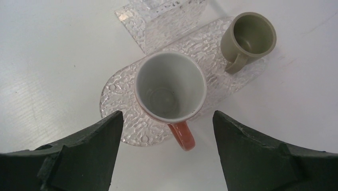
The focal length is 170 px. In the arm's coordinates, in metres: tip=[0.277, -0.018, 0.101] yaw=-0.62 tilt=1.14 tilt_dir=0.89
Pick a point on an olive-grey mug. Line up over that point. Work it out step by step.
Olive-grey mug: pixel (248, 36)
Where the gripper would land: (168, 114)
Offset right in the image ≈ 0.132 m
Offset up in the image ≈ 0.131 m
Image right, in the arm's axes = (cos(yaw), sin(yaw)) = (cos(-0.62), sin(-0.62)) = (0.814, -0.581)
Image up, in the arm's axes = (-sin(yaw), cos(yaw)) = (0.581, 0.814)
Move = offset right × image right + offset up × image up = 0.132 × (0.814, -0.581) + 0.131 × (0.581, 0.814) = (0.184, 0.030) m
New position = tip + move = (0.277, -0.018) + (0.184, 0.030) = (0.461, 0.012) m
Length of the move = √(0.184² + 0.030²) = 0.186 m
Already lined up (within 0.02 m)? 0.186 ≥ 0.02, so no
